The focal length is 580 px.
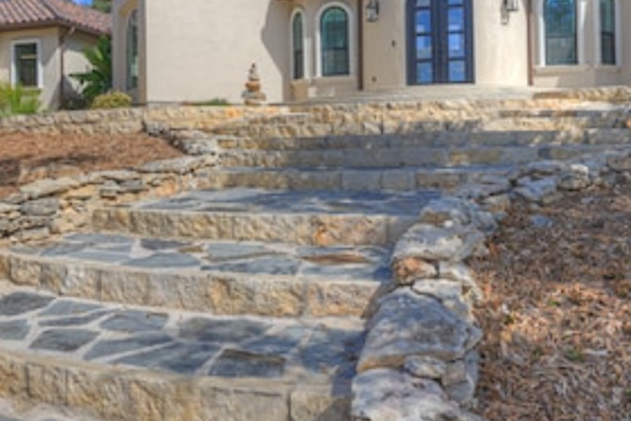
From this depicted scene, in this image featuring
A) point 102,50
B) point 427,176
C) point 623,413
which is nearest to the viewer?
point 623,413

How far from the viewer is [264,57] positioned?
46.1 feet

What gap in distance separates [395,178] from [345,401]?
146 inches

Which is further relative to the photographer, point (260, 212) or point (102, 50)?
point (102, 50)

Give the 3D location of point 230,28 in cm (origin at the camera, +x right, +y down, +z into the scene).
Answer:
(-204, -450, 1367)

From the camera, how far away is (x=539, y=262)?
3525 mm

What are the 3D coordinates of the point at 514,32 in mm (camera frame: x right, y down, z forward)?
(4491, -4045, 12492)

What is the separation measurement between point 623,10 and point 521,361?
510 inches

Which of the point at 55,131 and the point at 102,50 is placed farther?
the point at 102,50

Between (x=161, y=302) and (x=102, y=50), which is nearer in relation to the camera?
(x=161, y=302)

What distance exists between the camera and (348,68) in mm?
13470

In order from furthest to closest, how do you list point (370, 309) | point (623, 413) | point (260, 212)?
1. point (260, 212)
2. point (370, 309)
3. point (623, 413)

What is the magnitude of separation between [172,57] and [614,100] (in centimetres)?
931

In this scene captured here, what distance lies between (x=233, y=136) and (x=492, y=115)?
3988 mm

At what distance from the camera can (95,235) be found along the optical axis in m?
5.43

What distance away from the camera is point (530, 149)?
6.54 metres

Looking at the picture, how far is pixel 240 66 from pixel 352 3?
3.13 m

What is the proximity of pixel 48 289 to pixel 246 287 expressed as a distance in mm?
1724

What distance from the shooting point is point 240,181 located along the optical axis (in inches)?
274

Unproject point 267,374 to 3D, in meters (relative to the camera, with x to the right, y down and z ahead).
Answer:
(-0.22, 0.76, 2.86)

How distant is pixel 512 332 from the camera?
111 inches

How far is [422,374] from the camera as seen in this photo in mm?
2345

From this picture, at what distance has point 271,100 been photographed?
14293mm
